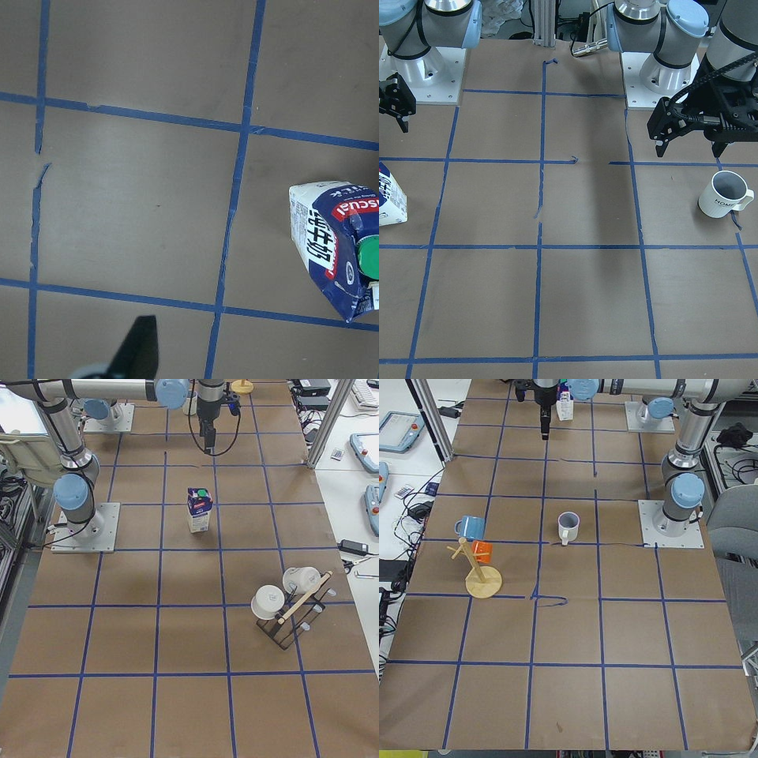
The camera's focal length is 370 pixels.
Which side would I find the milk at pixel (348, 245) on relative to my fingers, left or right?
right
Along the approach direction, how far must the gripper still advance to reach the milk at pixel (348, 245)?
4.8 in
